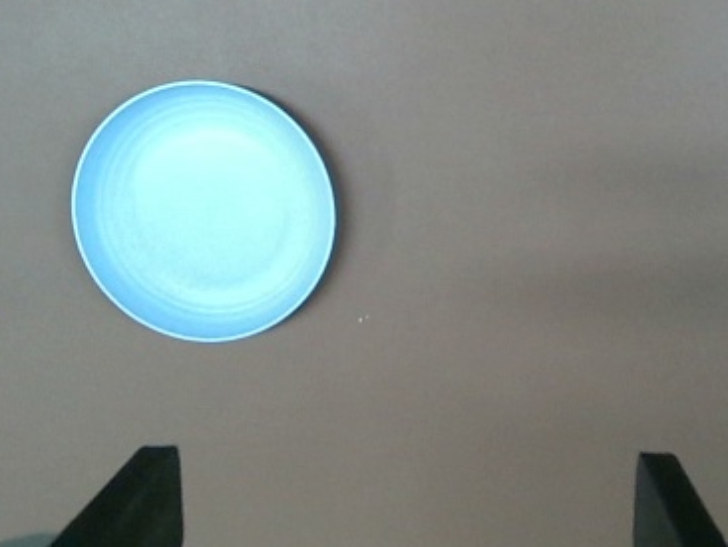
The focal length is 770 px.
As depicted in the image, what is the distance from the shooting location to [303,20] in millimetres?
578

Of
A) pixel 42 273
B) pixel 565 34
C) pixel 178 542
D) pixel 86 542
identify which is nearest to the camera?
pixel 86 542

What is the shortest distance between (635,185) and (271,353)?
31.9 cm

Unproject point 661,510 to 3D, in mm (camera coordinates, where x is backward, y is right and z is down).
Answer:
(-128, 50, 40)

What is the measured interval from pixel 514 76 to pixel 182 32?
25.5 centimetres

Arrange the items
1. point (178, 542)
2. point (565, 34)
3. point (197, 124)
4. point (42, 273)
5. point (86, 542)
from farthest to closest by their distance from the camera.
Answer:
point (42, 273) > point (197, 124) > point (565, 34) > point (178, 542) > point (86, 542)

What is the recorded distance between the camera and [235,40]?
0.59 m

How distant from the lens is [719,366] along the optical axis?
0.60 meters

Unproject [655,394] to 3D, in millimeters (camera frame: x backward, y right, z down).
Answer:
(-613, 237, 99)

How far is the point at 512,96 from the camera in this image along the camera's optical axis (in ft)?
1.88

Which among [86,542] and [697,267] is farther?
[697,267]

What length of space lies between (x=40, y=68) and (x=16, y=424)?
0.29 m

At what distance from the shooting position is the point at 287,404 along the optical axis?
25.68 inches

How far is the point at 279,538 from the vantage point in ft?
2.23

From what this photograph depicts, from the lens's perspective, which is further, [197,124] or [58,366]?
[58,366]

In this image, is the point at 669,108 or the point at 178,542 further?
the point at 669,108

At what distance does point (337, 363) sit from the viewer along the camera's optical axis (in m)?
0.64

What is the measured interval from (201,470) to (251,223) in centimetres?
21.5

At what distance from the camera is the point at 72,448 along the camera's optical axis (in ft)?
2.24

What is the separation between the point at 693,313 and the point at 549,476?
0.18 metres

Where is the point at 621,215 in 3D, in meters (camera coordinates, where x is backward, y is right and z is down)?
(-0.583, 0.202, -0.045)

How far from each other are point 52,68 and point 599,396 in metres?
0.50

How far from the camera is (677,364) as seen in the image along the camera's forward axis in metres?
0.61
